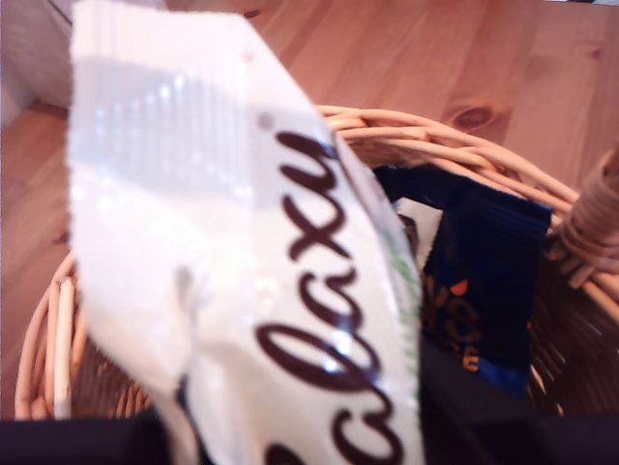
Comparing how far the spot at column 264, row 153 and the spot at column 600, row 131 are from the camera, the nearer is the spot at column 264, row 153.
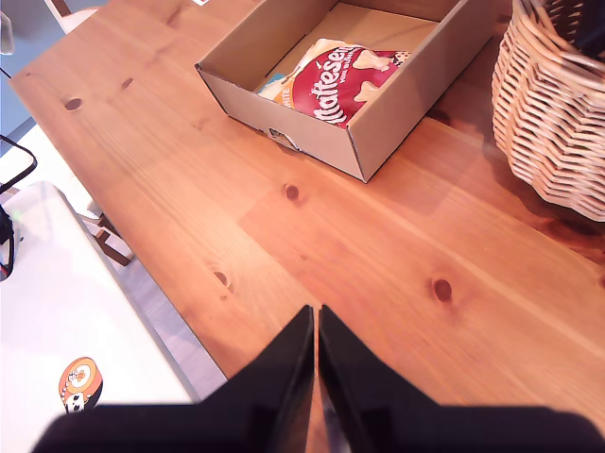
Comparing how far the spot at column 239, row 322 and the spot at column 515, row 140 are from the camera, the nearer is the spot at column 515, row 140.
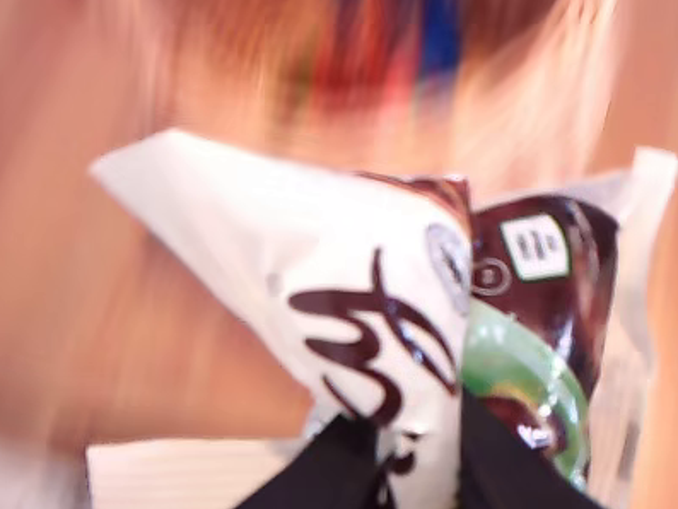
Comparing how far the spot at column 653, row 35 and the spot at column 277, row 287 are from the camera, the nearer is the spot at column 277, row 287.
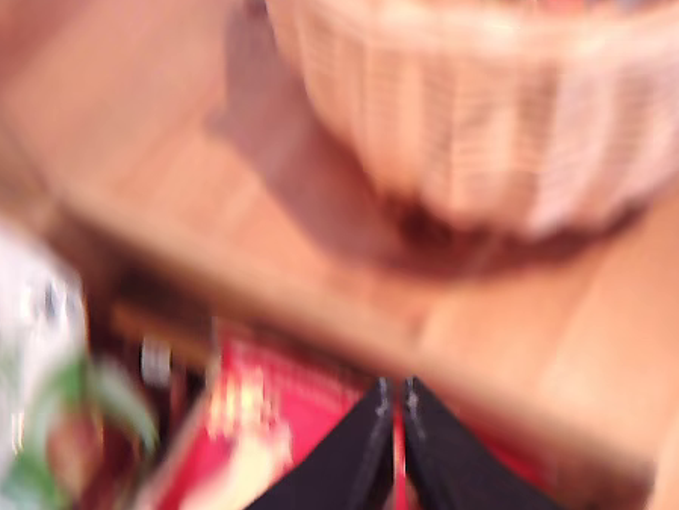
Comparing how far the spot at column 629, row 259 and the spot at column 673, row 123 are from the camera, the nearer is the spot at column 673, row 123.
